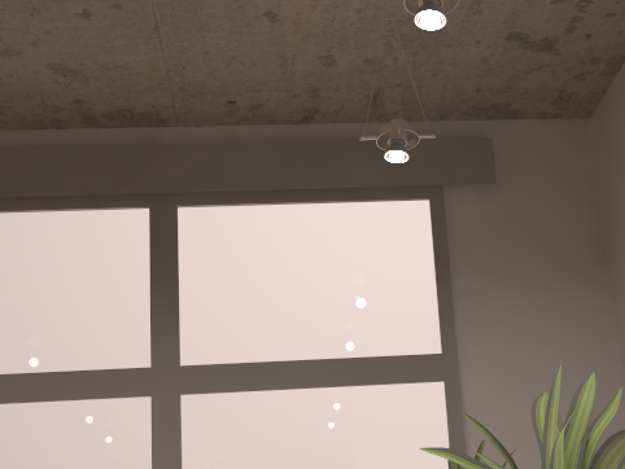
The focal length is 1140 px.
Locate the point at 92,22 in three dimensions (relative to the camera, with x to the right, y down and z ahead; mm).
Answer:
(-659, -639, 3566)

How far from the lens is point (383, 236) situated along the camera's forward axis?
4.19 m

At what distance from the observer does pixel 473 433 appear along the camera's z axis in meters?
3.97

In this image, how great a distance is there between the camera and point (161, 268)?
4.12 meters

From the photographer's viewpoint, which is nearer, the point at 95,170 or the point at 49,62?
the point at 49,62

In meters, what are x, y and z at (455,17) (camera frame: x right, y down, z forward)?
(0.45, -0.68, 3.60)

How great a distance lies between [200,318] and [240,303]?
15 cm

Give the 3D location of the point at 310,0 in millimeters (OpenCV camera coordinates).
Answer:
(-2, -701, 3477)

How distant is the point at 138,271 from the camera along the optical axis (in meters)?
4.12

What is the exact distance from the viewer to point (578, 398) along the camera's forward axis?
7.99 ft

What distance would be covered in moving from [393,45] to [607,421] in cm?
177

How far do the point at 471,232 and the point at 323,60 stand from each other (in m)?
0.87

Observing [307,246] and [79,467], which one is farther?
[307,246]

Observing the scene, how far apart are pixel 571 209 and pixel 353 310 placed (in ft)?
3.01

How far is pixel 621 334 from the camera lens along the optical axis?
4048mm

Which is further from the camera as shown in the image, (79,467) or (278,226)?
(278,226)

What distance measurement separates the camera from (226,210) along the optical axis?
13.8 ft

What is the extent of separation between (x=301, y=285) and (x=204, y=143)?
654 mm

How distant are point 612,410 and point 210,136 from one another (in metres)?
2.30

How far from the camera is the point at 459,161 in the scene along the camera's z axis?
424 centimetres

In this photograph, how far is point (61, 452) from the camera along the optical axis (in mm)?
3914
